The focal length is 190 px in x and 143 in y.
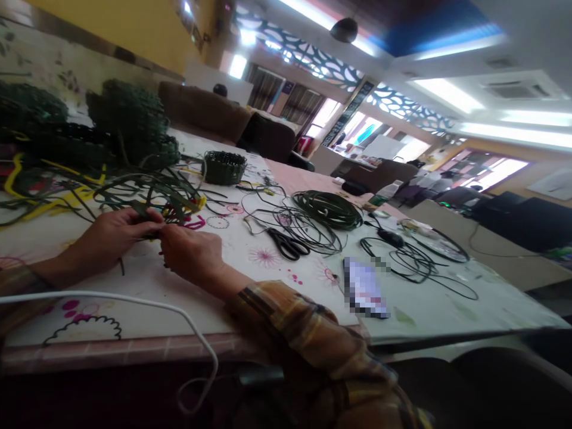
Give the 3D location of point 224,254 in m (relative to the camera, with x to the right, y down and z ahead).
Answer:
(-0.125, 0.108, 0.359)

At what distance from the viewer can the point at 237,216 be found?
1.593ft

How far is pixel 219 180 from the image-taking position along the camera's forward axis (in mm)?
590

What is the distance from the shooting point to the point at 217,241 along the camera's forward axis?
25.5 centimetres

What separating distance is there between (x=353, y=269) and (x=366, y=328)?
0.535 ft

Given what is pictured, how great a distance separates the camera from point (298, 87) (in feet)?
15.320

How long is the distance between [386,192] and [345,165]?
127.03 inches

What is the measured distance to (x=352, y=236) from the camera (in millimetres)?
677

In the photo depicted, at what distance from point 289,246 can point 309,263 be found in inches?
2.65

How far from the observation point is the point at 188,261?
8.57 inches

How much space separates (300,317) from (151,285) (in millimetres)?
219

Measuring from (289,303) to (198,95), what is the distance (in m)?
1.838

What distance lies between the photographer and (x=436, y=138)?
7.083 meters

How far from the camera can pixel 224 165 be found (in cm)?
55.9

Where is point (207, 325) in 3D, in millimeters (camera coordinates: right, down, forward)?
(-107, 199, 232)

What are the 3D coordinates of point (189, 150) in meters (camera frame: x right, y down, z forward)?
(-0.403, -0.357, 0.728)

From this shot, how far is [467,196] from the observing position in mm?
3516
